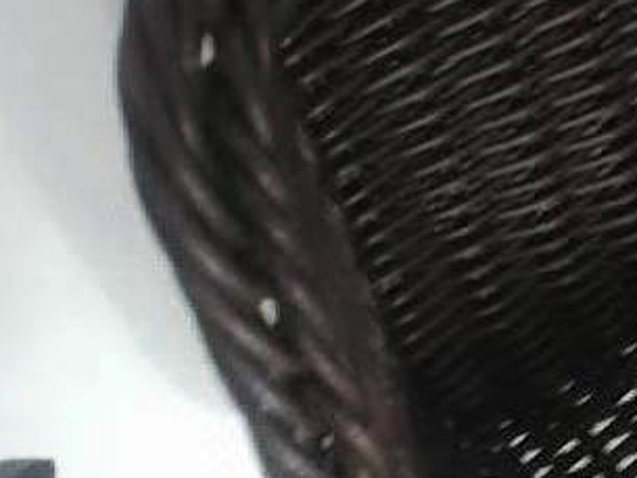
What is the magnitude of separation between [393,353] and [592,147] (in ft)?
0.239

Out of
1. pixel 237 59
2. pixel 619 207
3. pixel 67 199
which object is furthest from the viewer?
pixel 619 207

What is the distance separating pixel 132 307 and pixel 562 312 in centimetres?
11.2

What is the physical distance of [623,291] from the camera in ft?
0.940

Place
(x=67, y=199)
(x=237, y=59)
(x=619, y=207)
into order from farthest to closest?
(x=619, y=207)
(x=67, y=199)
(x=237, y=59)

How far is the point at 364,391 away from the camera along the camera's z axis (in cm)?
15.3

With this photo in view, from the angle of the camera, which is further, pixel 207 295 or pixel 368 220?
pixel 368 220

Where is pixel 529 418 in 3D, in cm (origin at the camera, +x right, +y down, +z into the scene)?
(5.7, 4.9, 28.8)

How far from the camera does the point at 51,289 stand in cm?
24.3

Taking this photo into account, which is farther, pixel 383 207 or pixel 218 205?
pixel 383 207

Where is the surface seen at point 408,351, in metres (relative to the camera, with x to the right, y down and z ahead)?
(0.023, 0.029, 0.272)

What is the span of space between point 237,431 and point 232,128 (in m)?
0.157

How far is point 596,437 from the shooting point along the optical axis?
0.280 m

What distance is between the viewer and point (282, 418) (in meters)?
0.143

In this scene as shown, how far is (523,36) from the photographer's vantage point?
0.843 feet

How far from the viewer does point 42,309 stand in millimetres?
244

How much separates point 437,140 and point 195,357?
0.255ft

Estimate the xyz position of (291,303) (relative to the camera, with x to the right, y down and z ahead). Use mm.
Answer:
(-3, 8, 136)

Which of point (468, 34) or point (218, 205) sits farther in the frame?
point (468, 34)

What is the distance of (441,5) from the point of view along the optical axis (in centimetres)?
25.0

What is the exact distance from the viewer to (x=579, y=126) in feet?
0.879

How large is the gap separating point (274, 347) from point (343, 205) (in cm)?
11.9
